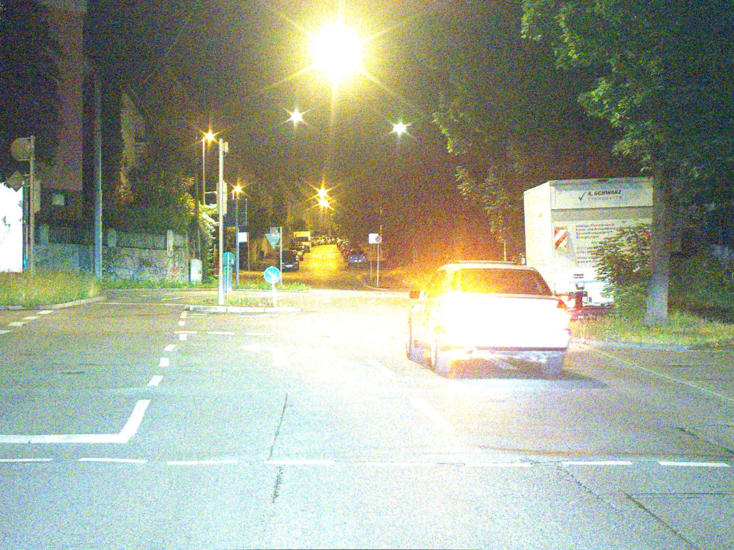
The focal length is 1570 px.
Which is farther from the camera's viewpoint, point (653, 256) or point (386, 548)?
point (653, 256)

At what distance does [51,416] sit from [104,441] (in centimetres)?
203

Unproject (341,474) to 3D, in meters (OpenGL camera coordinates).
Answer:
(-0.18, -1.39, -11.07)

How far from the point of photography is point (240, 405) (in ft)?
52.1

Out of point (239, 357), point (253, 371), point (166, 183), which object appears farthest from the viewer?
point (166, 183)

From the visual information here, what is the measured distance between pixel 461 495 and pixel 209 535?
83.3 inches

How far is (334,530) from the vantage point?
8779mm

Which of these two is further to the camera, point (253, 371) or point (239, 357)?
point (239, 357)

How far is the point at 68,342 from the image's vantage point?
2512 cm

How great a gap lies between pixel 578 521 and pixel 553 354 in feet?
32.6

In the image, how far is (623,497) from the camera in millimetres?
10025

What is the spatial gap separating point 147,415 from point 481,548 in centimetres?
690

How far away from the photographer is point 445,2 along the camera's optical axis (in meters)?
44.5

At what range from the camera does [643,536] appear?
28.4 feet

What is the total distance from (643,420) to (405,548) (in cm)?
722

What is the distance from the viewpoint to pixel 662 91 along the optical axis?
26381 millimetres

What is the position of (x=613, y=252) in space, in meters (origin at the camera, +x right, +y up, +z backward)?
(4.61, 0.43, -29.51)

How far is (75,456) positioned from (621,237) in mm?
21130

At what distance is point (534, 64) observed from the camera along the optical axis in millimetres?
43006

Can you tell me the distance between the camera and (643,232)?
3162 cm

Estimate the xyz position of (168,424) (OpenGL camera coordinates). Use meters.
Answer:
(-1.77, -1.32, -13.95)

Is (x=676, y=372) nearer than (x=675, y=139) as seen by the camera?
Yes

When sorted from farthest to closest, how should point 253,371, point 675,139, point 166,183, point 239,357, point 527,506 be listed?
point 166,183, point 675,139, point 239,357, point 253,371, point 527,506
